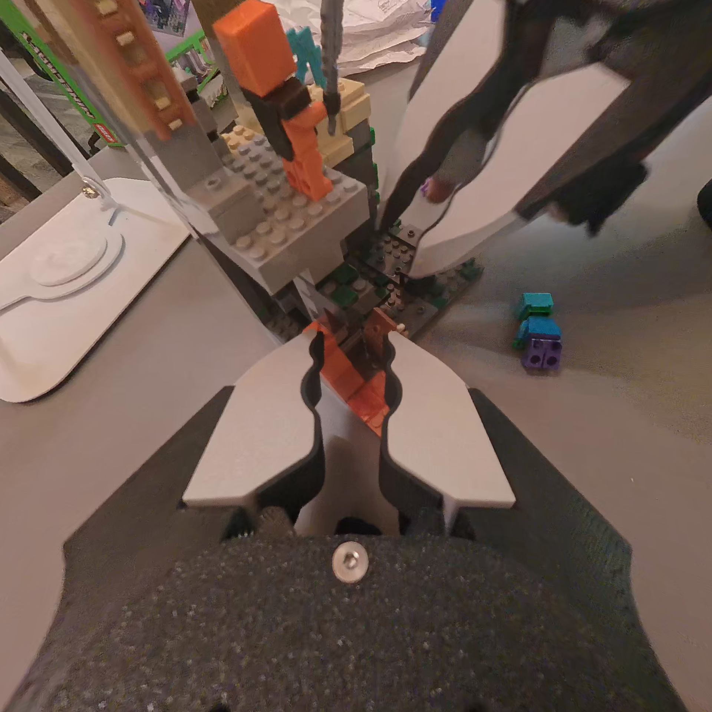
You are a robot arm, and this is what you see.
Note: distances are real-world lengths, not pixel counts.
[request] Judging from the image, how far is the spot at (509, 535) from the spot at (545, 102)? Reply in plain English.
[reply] Taking depth into account, the spot at (509, 535) and the spot at (545, 102) are 13.2 cm apart.
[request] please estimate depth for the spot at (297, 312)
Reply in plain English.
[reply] From where the picture was taken, the spot at (297, 312) is about 19.1 cm away.
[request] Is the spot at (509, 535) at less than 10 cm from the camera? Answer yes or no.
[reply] Yes.
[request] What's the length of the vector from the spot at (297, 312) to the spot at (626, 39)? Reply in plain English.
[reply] A straight line from the spot at (297, 312) to the spot at (626, 39) would be 16.8 cm long.
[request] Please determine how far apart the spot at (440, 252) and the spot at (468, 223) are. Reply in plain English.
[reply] Measured point to point, the spot at (440, 252) and the spot at (468, 223) are 1.7 cm apart.
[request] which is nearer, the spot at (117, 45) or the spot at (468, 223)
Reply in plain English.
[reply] Between the spot at (468, 223) and the spot at (117, 45), the nearer to the camera turns out to be the spot at (117, 45).
